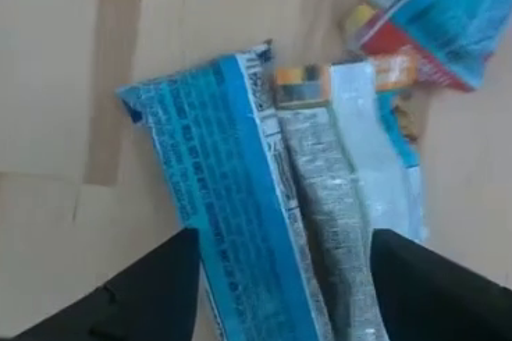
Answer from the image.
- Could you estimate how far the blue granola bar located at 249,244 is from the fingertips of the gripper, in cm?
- 0.9 centimeters
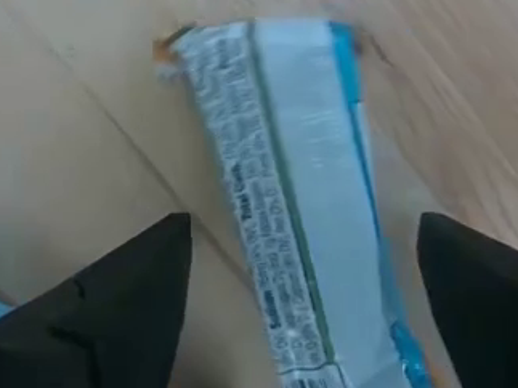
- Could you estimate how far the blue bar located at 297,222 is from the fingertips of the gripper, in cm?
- 1.2 centimeters
